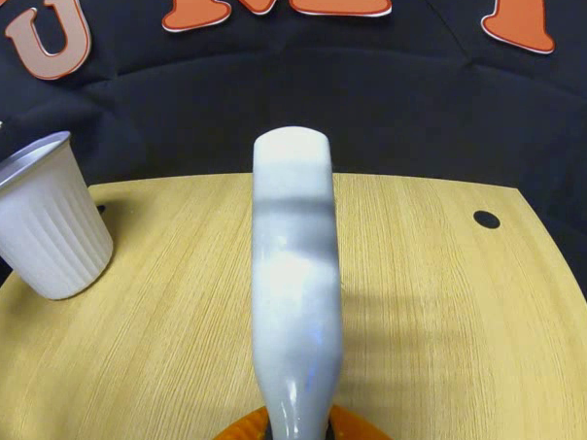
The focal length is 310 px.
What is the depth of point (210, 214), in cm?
48.4
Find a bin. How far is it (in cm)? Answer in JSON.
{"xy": [38, 216], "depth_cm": 27.5}
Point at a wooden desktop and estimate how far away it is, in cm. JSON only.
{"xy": [441, 347], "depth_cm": 28.8}
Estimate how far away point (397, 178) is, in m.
0.53
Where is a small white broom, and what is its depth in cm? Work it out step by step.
Location: (295, 279)
Edge pixels: (253, 365), (341, 362)
Apparent size = sqrt((341 - 253)**2 + (365 - 362)**2) = 88 px
Real size ~ 3.4 cm
Distance = focal length * real size / apparent size = 310 * 3.4 / 88 = 12.0 cm
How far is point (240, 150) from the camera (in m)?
0.54
